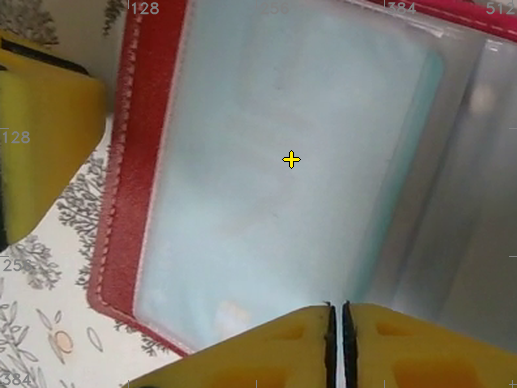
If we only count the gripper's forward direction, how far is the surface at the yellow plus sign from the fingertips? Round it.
1in
